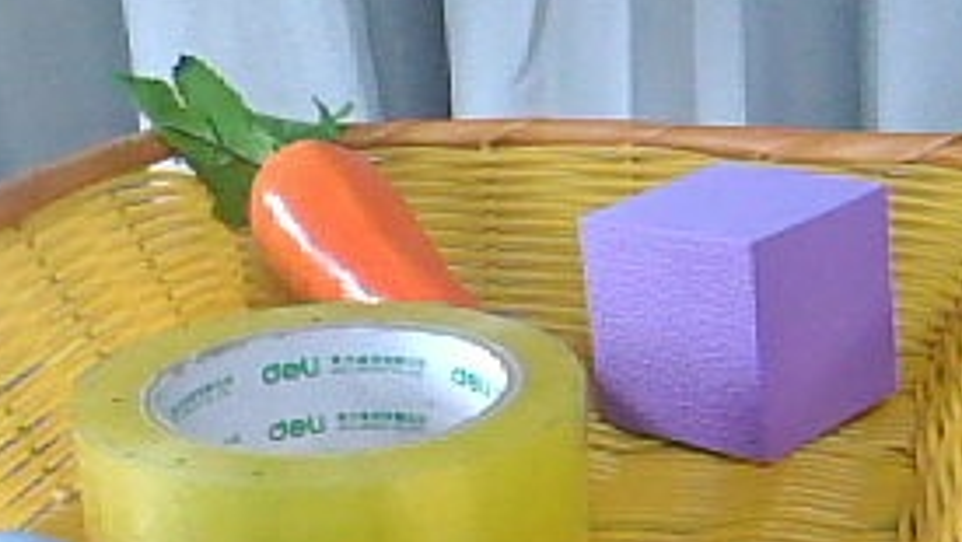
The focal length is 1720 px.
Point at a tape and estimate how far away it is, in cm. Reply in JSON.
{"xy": [208, 463], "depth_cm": 33.6}
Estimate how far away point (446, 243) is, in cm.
54.9
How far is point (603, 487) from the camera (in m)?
0.443
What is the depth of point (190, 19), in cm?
71.7
